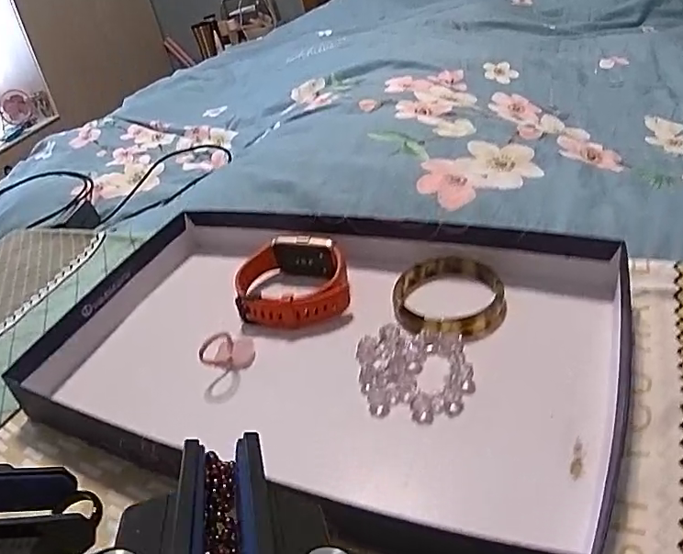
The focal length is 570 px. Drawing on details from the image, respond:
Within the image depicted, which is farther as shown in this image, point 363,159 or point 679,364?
point 363,159

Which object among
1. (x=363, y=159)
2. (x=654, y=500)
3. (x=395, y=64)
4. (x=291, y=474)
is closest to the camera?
(x=654, y=500)

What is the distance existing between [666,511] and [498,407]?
91 mm

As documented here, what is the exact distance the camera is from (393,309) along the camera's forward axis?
1.019 feet

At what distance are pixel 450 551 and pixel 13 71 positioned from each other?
9.050 ft

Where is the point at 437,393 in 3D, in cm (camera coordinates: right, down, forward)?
(4.5, 5.2, 25.4)

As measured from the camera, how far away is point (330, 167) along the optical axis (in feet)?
1.984

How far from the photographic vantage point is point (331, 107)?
74.9 cm

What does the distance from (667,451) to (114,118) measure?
120.9 cm

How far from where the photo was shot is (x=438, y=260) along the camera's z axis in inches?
12.88

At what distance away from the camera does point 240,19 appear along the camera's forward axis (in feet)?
7.893

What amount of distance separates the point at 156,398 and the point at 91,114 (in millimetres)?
2549

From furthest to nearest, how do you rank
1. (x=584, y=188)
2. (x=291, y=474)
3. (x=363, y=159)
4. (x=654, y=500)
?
(x=363, y=159) → (x=584, y=188) → (x=291, y=474) → (x=654, y=500)

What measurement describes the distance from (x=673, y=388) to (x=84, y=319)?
0.328 m

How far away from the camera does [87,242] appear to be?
45.5 centimetres

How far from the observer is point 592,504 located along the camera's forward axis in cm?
19.2

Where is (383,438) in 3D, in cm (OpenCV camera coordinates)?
(2.0, 6.9, 23.8)

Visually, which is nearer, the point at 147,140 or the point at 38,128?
the point at 147,140

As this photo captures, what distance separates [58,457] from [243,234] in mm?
194

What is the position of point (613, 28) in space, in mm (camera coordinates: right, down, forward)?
(734, -633, 1239)

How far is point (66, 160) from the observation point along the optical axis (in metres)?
0.974

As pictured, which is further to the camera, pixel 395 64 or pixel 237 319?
pixel 395 64

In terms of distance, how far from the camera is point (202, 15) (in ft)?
8.562
